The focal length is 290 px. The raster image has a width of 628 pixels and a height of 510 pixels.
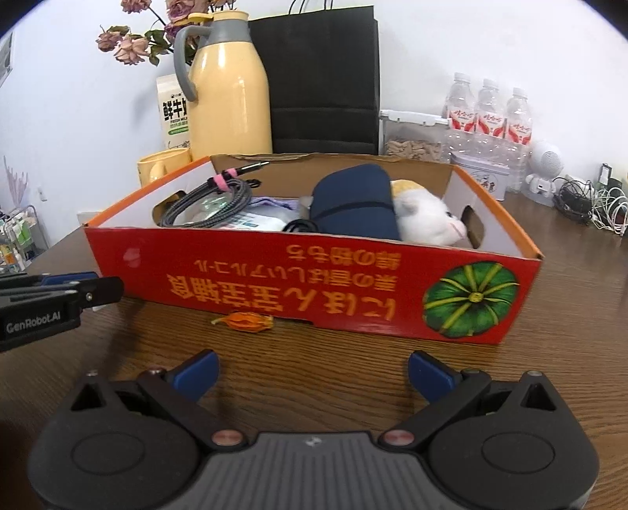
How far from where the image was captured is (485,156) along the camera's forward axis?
454mm

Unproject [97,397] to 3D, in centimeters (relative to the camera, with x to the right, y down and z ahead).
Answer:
(-6.7, 3.5, 6.7)

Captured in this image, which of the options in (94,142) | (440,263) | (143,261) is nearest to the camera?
(440,263)

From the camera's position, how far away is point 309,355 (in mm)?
173

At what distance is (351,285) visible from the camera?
16.1cm

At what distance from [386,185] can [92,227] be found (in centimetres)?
23.8

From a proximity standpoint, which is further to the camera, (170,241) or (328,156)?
(328,156)

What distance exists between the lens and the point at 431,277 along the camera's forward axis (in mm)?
147

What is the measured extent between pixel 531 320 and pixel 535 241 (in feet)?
0.62

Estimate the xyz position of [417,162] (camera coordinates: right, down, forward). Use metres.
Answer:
(0.122, -0.145, 0.313)

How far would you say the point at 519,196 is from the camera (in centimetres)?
46.6

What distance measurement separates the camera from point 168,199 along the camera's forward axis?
0.924ft

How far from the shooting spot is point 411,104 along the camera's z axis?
490mm

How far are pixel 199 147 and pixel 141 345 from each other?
34.5cm

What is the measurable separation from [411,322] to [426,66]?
549 mm

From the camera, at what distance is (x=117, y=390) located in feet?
0.23

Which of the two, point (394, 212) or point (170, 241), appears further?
point (394, 212)

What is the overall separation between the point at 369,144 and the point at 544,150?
0.37m

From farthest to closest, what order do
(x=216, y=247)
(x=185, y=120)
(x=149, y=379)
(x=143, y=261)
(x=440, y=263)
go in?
(x=185, y=120) > (x=143, y=261) > (x=216, y=247) > (x=440, y=263) > (x=149, y=379)

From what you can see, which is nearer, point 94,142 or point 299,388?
point 299,388

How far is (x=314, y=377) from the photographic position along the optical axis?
0.523ft

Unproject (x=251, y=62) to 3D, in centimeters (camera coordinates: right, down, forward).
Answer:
(-9.7, -33.7, 34.3)

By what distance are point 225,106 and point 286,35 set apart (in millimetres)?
208
